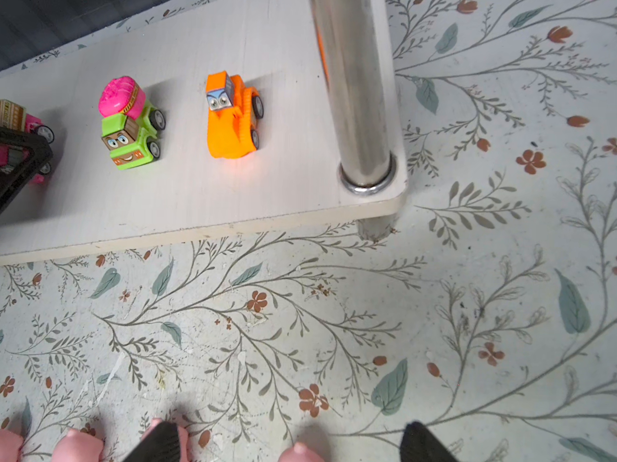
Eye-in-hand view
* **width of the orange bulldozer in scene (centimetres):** 4
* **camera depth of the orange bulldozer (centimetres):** 18
